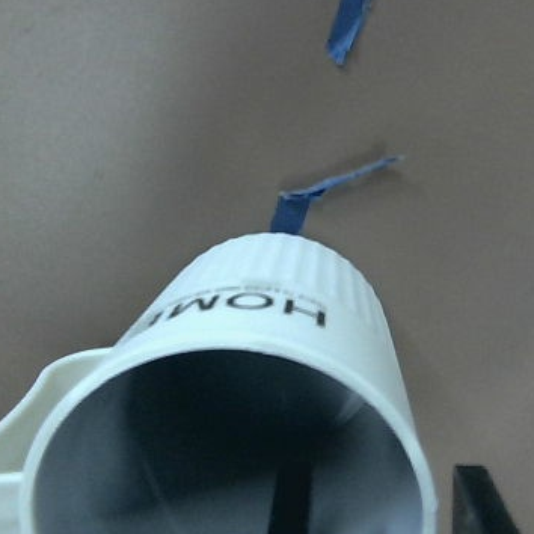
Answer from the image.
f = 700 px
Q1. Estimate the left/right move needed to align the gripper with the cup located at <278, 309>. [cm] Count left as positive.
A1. 2.3

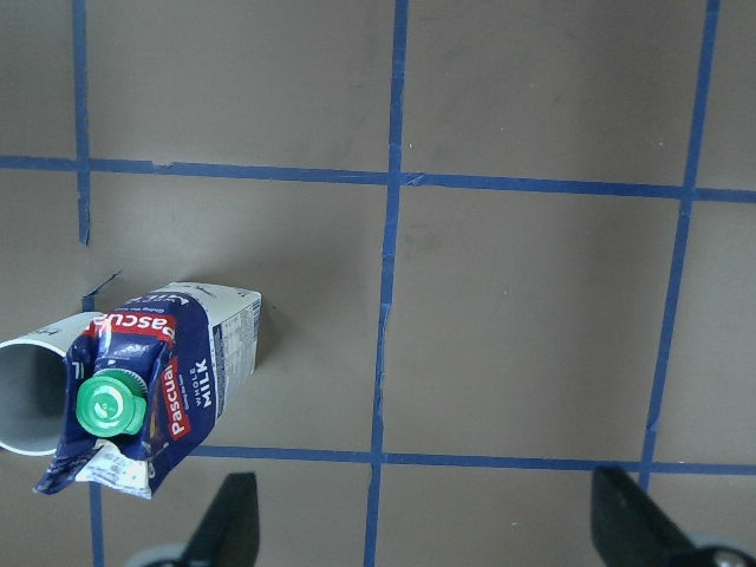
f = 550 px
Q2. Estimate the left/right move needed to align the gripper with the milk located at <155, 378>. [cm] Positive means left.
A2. 12.4

